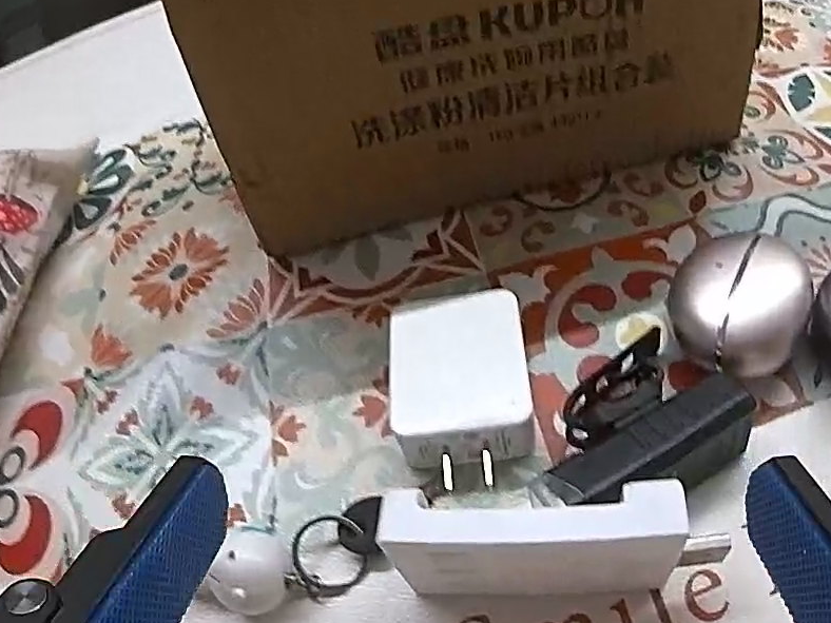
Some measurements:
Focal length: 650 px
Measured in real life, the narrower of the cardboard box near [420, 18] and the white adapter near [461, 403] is the white adapter.
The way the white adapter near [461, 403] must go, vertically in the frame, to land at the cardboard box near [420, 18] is up.
